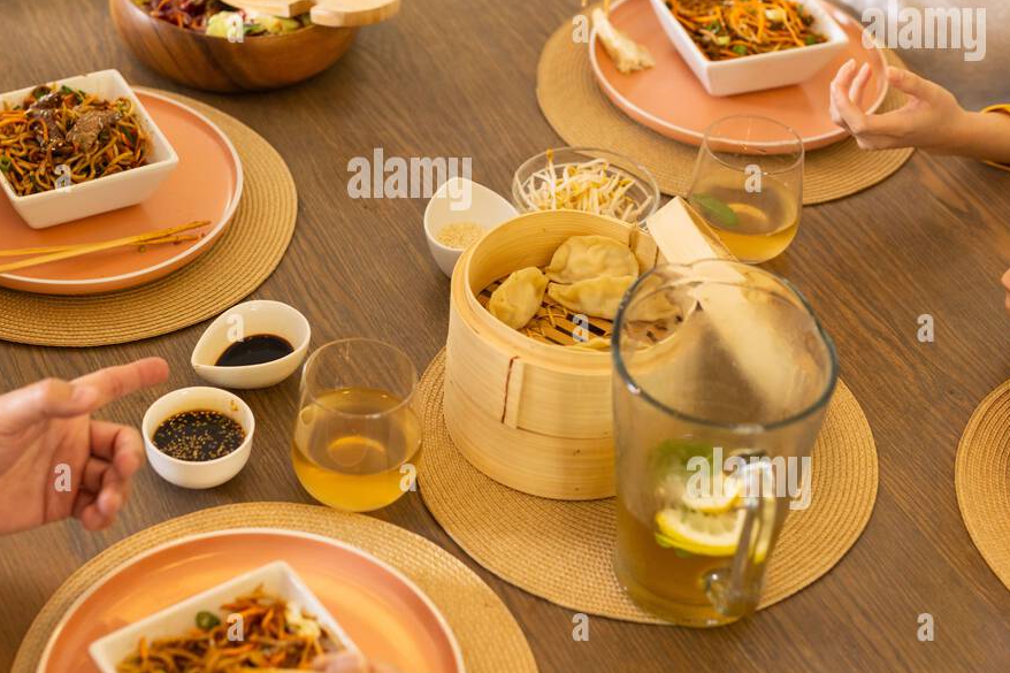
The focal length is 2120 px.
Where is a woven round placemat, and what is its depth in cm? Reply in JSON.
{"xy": [356, 529], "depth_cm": 145.0}
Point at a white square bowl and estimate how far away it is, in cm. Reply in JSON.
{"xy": [214, 605], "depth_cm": 134.6}
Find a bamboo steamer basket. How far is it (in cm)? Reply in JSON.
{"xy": [525, 375], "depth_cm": 142.8}
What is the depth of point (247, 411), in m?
1.508
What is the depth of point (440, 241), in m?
1.648
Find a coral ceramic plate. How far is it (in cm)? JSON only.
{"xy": [236, 553], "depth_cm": 142.5}
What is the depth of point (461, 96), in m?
1.862
